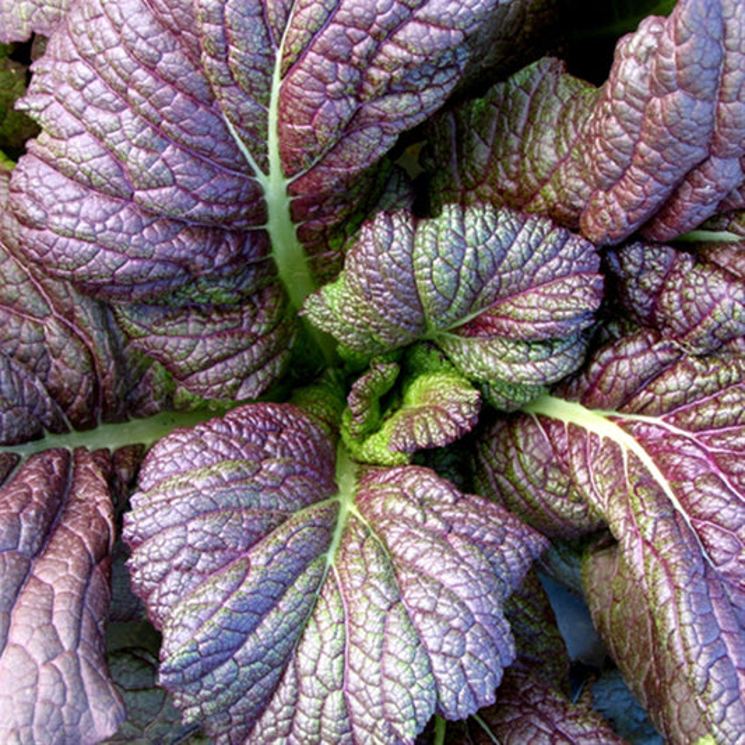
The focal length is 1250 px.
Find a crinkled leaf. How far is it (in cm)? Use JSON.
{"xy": [319, 584], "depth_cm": 39.4}
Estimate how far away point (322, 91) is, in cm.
38.2
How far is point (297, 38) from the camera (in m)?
0.375
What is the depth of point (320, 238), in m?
0.446
